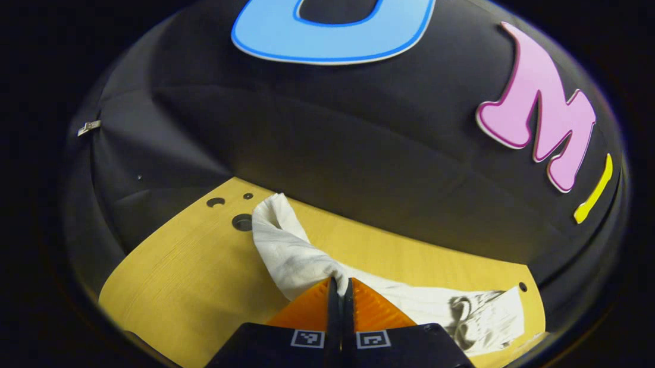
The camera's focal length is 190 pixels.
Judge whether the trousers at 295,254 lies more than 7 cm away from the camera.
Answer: Yes.
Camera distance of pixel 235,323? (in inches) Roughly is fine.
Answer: 7 in.
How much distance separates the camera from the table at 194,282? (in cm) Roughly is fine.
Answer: 21 cm.
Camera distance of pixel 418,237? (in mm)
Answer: 407 mm.
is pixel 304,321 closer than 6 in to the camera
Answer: Yes.
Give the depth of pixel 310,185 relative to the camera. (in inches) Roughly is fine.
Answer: 15 in.
